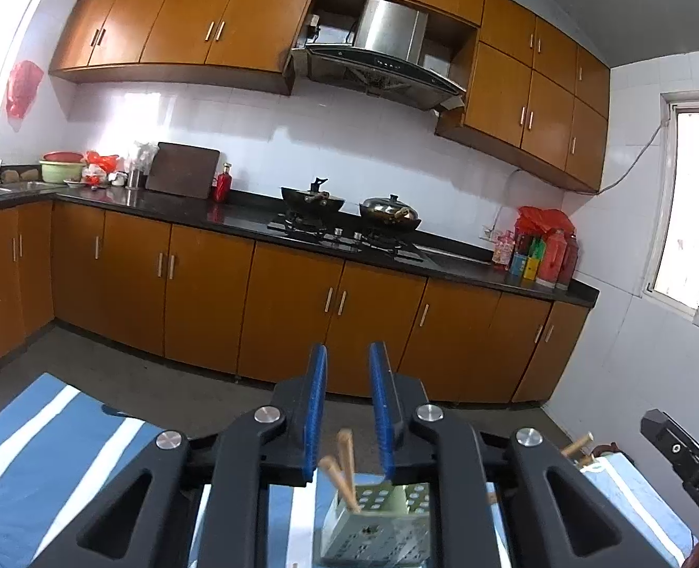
(1) Can you tell me whether pixel (599, 435) or pixel (289, 534) is closer to the camera? Tell me briefly.
Solution: Looks like pixel (289, 534).
(2) Can you tell me whether pixel (200, 253) or pixel (516, 310) is closer to the camera? Tell me briefly.
Solution: Looks like pixel (200, 253).
(3) Can you tell me whether pixel (380, 16) or pixel (317, 90) is closer to the camera? Tell me briefly.
Solution: Looks like pixel (380, 16).
(4) Quick one: depth of pixel (394, 353) (metres)? Tell me briefly.
Solution: 1.50 m or so.
(5) Work out how far pixel (516, 310) is from pixel (200, 253). I need it in metres. Answer in a sentence.
Solution: It's about 1.52 m.
(6) How far is pixel (394, 353) away from pixel (599, 435) (metres)? Tell me briefly.
Solution: Just about 1.34 m.
(7) Based on this photo, what's the distance between pixel (289, 534) and pixel (317, 90) (metres)? Tell me briefly.
Solution: Looks like 1.92 m.
